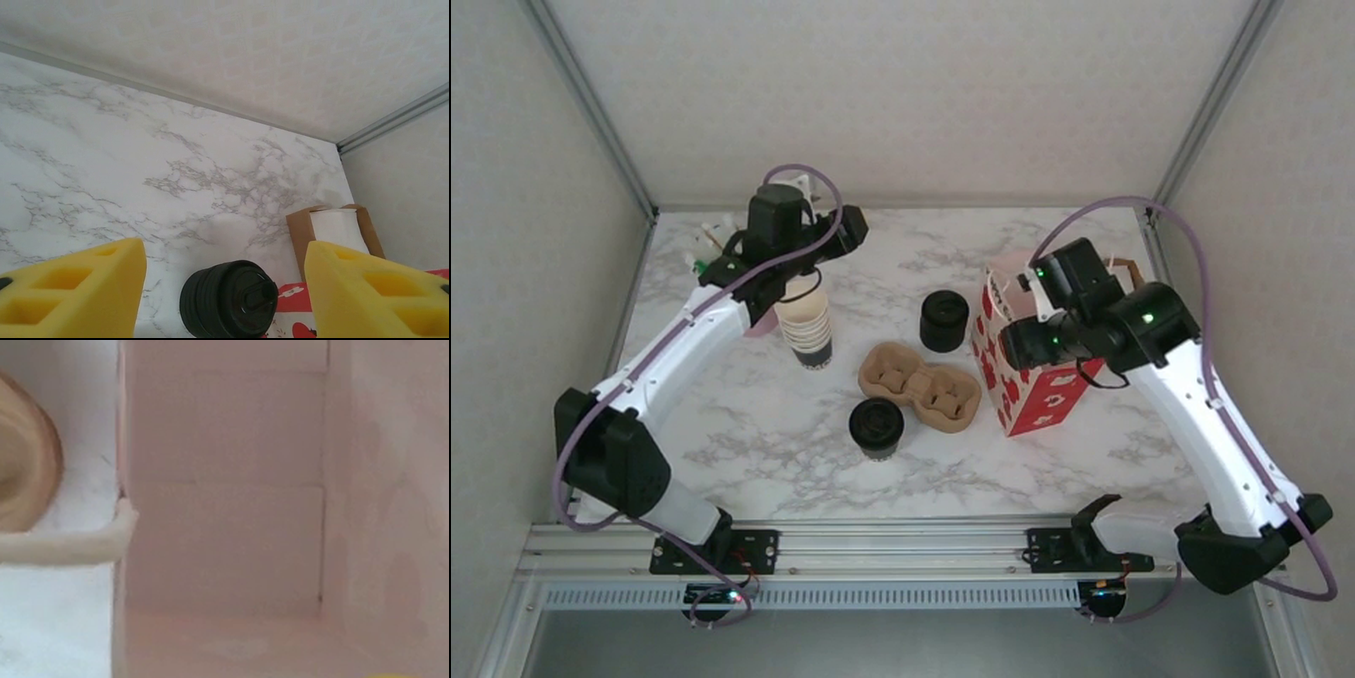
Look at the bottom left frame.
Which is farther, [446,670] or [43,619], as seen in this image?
[43,619]

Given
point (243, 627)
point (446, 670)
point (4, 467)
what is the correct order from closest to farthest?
point (446, 670) < point (4, 467) < point (243, 627)

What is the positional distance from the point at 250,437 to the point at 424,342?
13.2cm

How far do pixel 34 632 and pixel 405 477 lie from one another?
0.698 feet

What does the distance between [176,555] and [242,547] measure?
0.121 ft

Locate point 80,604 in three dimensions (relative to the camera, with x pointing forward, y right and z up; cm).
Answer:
(36.7, -8.0, -5.3)

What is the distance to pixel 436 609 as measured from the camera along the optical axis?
258 mm

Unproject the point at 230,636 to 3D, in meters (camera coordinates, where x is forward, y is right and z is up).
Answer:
(0.337, 0.002, -0.062)

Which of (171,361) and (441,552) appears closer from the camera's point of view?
(441,552)

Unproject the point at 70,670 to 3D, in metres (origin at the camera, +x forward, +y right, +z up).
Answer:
(0.367, -0.086, -0.089)

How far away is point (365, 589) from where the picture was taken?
1.071ft

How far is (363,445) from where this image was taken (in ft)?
1.06

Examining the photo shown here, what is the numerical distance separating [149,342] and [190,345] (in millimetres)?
23

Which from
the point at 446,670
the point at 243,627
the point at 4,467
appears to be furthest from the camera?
the point at 243,627

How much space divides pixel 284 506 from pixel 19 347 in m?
0.17

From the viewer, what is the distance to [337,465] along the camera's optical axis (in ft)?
1.19

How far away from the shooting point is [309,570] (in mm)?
381

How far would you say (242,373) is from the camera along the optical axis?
37.4cm

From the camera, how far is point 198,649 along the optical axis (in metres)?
0.31

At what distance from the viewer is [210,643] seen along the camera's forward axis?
0.32 m

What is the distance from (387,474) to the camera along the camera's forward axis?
11.78 inches

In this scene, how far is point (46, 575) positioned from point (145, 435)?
0.10m
